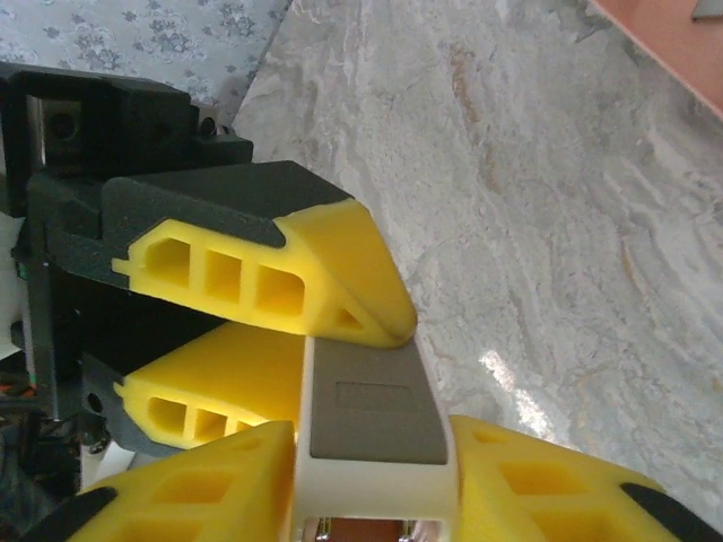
Input: Which is the far one, the stapler at (x=374, y=417) or point (x=295, y=313)?
[1] the stapler at (x=374, y=417)
[2] point (x=295, y=313)
Output: [2]
Input: Determine the distance from point (x=116, y=358) to the stapler at (x=374, y=417).
[1] 3.4 cm
[2] 7.3 cm
Output: [2]
Input: Report the depth value at point (x=389, y=149).
[1] 71.6 cm
[2] 33.9 cm
[3] 318.6 cm
[4] 151.0 cm
Output: [2]
Input: How far into the scene is point (x=628, y=158), counting from the camera?
[1] 9.6 cm
[2] 20.6 cm
[3] 44.1 cm
Output: [2]
Input: which is nearer, point (x=245, y=504) or point (x=318, y=129)
[1] point (x=245, y=504)
[2] point (x=318, y=129)
Output: [1]
Input: How long would a straight line from point (x=628, y=158) to point (x=373, y=303) be?
[1] 17.4 cm
[2] 4.0 cm
[3] 8.3 cm
Output: [1]
Input: What's the camera depth reading for point (x=116, y=358)?
[1] 11.2 cm
[2] 5.9 cm
Output: [1]
